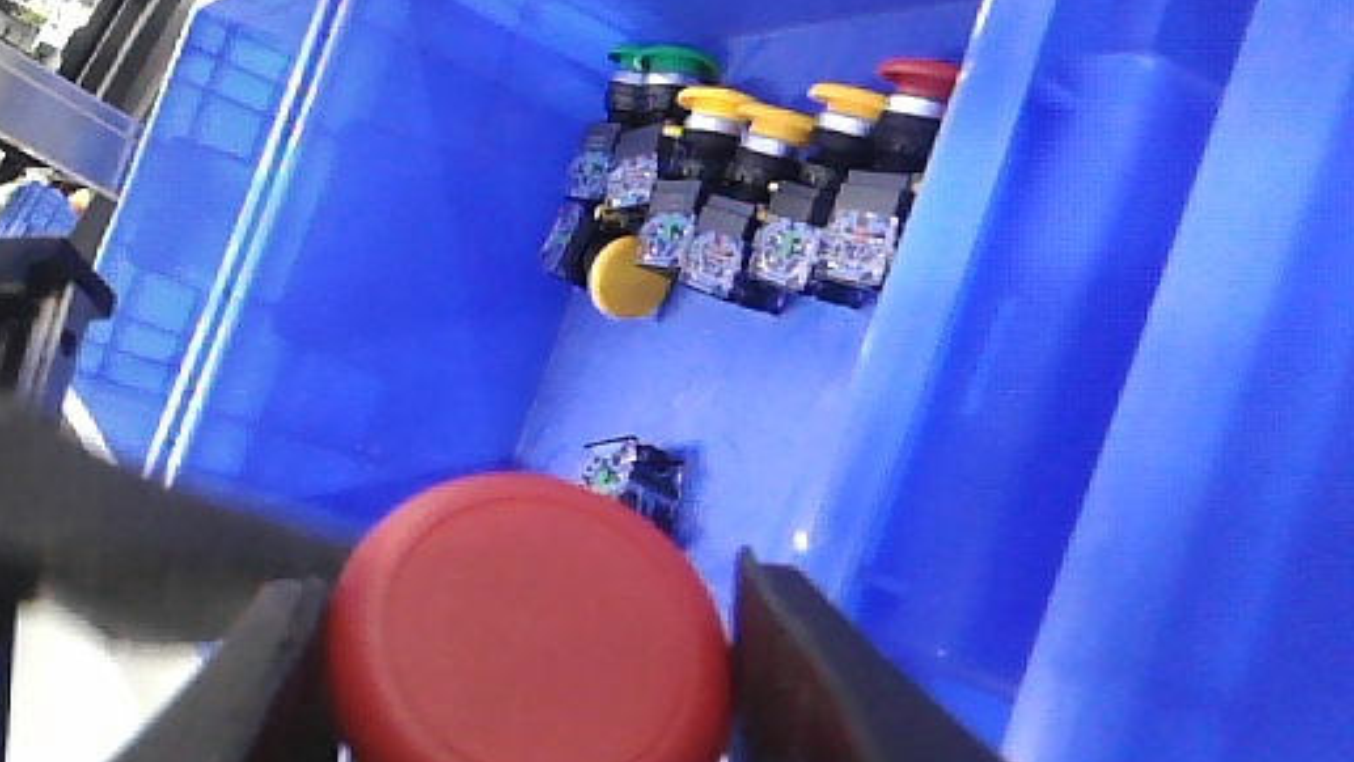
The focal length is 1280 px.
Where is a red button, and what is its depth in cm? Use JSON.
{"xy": [530, 661], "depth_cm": 10.3}
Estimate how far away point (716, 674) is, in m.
0.107
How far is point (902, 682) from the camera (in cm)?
9.2
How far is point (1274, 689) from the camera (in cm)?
13.9
